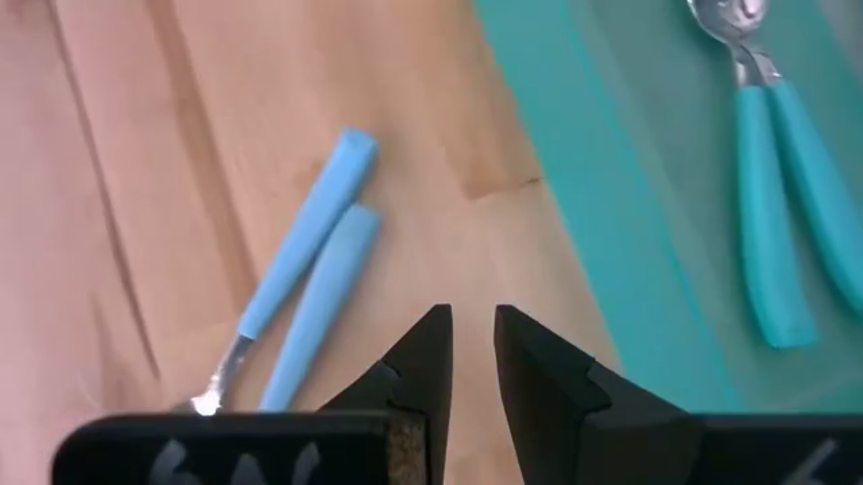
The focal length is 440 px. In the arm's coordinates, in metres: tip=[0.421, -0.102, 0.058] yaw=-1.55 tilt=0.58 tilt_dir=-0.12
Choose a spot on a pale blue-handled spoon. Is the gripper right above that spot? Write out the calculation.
Pale blue-handled spoon: pixel (759, 175)
Going straight down, the gripper lands at: (448, 330)
Gap right in the picture: about 0.127 m
Gap up in the picture: about 0.061 m
Picture right, in the arm's axes = (cos(yaw), sin(yaw)) = (cos(-1.55), sin(-1.55)) = (0.021, -1.000)
Picture up, in the arm's axes = (-sin(yaw), cos(yaw)) = (1.000, 0.021)
Move = gap right * picture right + gap up * picture up = 0.127 * (0.021, -1.000) + 0.061 * (1.000, 0.021) = (0.064, -0.126) m
New position = tip + move = (0.421, -0.102) + (0.064, -0.126) = (0.485, -0.228) m
Distance to move = sqrt(0.064^2 + (-0.126)^2) = 0.141 m
Lined up (within 0.02 m)? 0.141 >= 0.02, so no
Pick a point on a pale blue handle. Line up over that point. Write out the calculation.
Pale blue handle: pixel (340, 181)
Going straight down, the gripper lands at: (448, 330)
Gap right in the picture: about -0.042 m
Gap up in the picture: about 0.056 m
Picture right, in the arm's axes = (cos(yaw), sin(yaw)) = (cos(-1.55), sin(-1.55)) = (0.021, -1.000)
Picture up, in the arm's axes = (-sin(yaw), cos(yaw)) = (1.000, 0.021)
Move = gap right * picture right + gap up * picture up = -0.042 * (0.021, -1.000) + 0.056 * (1.000, 0.021) = (0.055, 0.043) m
New position = tip + move = (0.421, -0.102) + (0.055, 0.043) = (0.476, -0.059) m
Distance to move = sqrt(0.055^2 + 0.043^2) = 0.070 m
Already lined up (within 0.02 m)? 0.070 >= 0.02, so no
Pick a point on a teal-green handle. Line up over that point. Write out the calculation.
Teal-green handle: pixel (771, 274)
Going straight down, the gripper lands at: (448, 330)
Gap right in the picture: about 0.127 m
Gap up in the picture: about 0.021 m
Picture right, in the arm's axes = (cos(yaw), sin(yaw)) = (cos(-1.55), sin(-1.55)) = (0.021, -1.000)
Picture up, in the arm's axes = (-sin(yaw), cos(yaw)) = (1.000, 0.021)
Move = gap right * picture right + gap up * picture up = 0.127 * (0.021, -1.000) + 0.021 * (1.000, 0.021) = (0.024, -0.127) m
New position = tip + move = (0.421, -0.102) + (0.024, -0.127) = (0.445, -0.229) m
Distance to move = sqrt(0.024^2 + (-0.127)^2) = 0.129 m
Already lined up (within 0.02 m)? 0.129 >= 0.02, so no
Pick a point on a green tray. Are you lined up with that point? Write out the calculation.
Green tray: pixel (618, 76)
Going straight down, the gripper lands at: (448, 330)
Gap right in the picture: about 0.076 m
Gap up in the picture: about 0.110 m
Picture right, in the arm's axes = (cos(yaw), sin(yaw)) = (cos(-1.55), sin(-1.55)) = (0.021, -1.000)
Picture up, in the arm's axes = (-sin(yaw), cos(yaw)) = (1.000, 0.021)
Move = gap right * picture right + gap up * picture up = 0.076 * (0.021, -1.000) + 0.110 * (1.000, 0.021) = (0.112, -0.074) m
New position = tip + move = (0.421, -0.102) + (0.112, -0.074) = (0.533, -0.176) m
Distance to move = sqrt(0.112^2 + (-0.074)^2) = 0.134 m
Lined up (within 0.02 m)? 0.134 >= 0.02, so no
